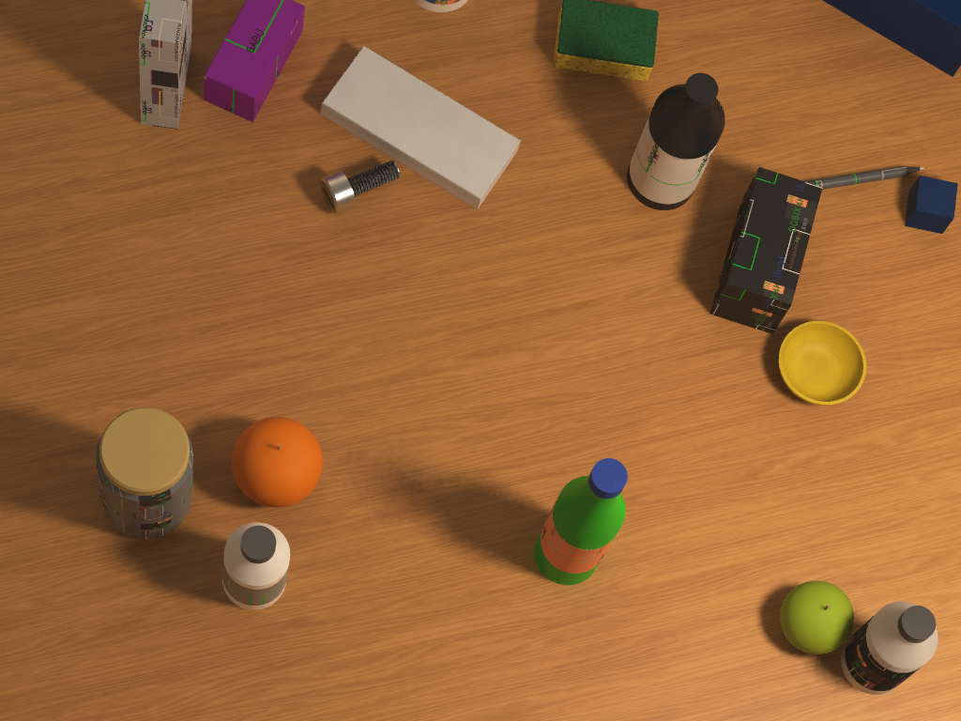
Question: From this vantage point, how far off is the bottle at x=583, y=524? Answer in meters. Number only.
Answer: 2.04

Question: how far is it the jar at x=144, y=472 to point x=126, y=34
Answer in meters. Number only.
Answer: 0.51

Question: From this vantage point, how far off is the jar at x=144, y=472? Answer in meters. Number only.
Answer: 2.03

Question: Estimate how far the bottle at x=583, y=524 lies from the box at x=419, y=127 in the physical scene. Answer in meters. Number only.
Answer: 0.47

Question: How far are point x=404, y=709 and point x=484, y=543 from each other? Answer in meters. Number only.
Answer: 0.17

